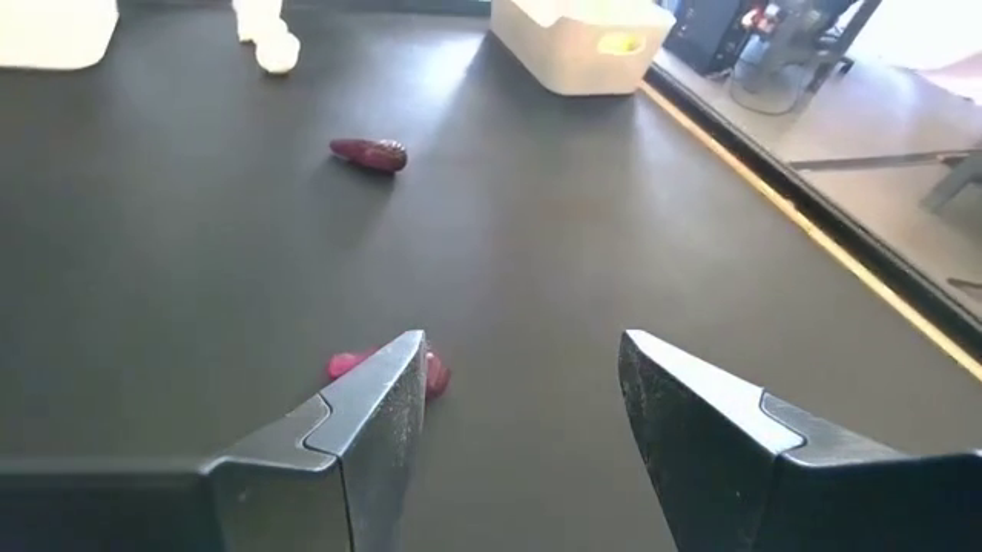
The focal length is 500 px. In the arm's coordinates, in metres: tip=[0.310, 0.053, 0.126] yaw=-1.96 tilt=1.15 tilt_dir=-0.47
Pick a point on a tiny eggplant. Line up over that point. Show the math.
Tiny eggplant: pixel (438, 374)
Where the gripper would land: below the picture
Offset right in the picture ~ -0.017 m
Offset up in the picture ~ 0.075 m
Picture right, in the arm's axes = (cos(yaw), sin(yaw)) = (cos(-1.96), sin(-1.96)) = (-0.379, -0.925)
Picture up, in the arm's axes = (-sin(yaw), cos(yaw)) = (0.925, -0.379)
Move = offset right * picture right + offset up * picture up = -0.017 * (-0.379, -0.925) + 0.075 * (0.925, -0.379) = (0.076, -0.013) m
New position = tip + move = (0.310, 0.053) + (0.076, -0.013) = (0.386, 0.040) m
Length of the move = sqrt(0.076**2 + (-0.013)**2) = 0.077 m
Lined up to begin with (within 0.02 m)? 0.077 >= 0.02, so no
